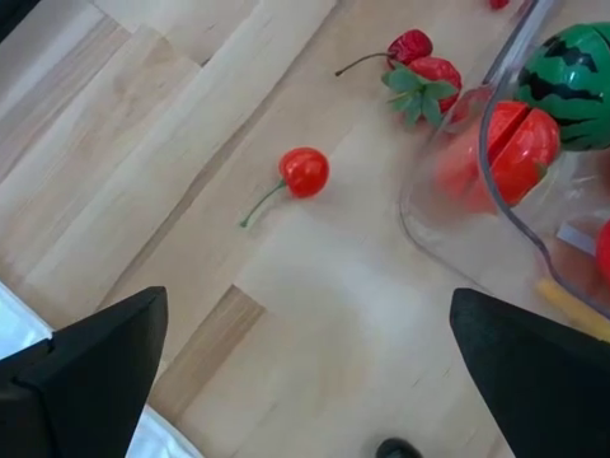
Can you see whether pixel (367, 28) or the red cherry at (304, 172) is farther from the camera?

pixel (367, 28)

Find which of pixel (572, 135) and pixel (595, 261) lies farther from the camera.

pixel (595, 261)

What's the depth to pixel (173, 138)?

~0.222 meters

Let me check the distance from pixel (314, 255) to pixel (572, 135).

~0.138 meters

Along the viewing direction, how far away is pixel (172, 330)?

~0.210 meters

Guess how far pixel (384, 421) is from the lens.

~0.218 meters

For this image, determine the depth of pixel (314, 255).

~0.224 meters

